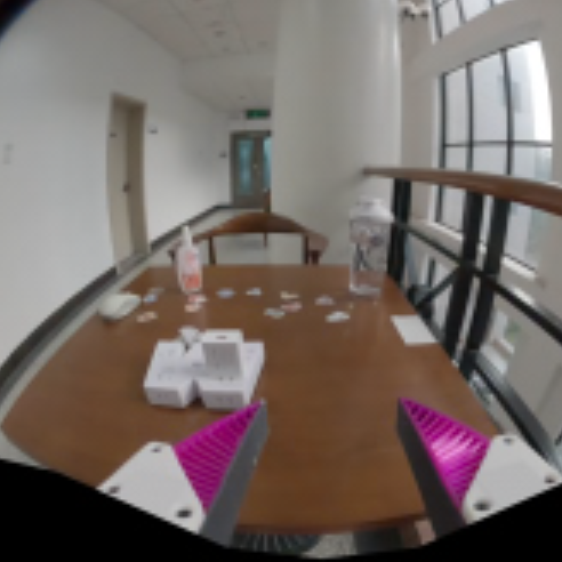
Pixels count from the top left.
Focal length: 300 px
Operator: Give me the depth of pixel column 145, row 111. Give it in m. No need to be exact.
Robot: 3.22
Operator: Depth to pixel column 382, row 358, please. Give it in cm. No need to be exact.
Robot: 42
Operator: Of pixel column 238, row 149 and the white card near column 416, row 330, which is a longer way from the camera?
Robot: pixel column 238, row 149
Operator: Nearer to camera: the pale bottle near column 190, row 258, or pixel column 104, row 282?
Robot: pale bottle near column 190, row 258
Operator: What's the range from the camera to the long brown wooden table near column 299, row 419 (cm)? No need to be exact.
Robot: 32
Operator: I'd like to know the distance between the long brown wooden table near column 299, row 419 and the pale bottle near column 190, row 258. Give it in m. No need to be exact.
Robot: 0.44
